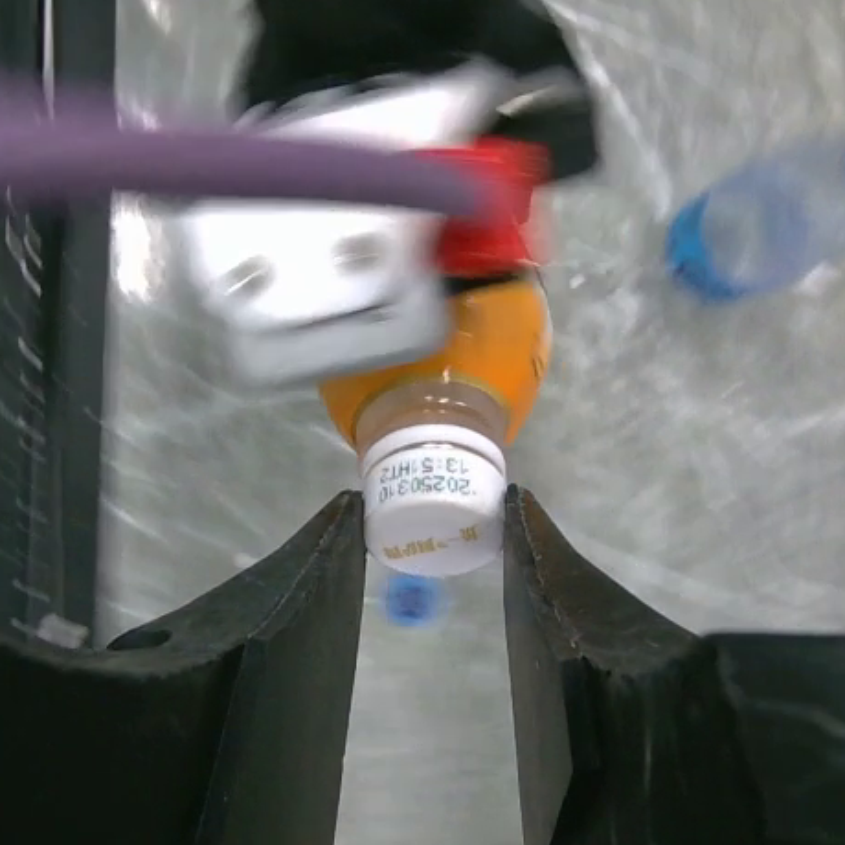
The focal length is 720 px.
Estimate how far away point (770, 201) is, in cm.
33.0
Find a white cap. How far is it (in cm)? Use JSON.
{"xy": [434, 476], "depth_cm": 13.9}
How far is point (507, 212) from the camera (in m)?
0.108
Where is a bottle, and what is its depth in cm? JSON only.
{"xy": [794, 210], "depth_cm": 31.8}
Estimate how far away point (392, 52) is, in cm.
16.3
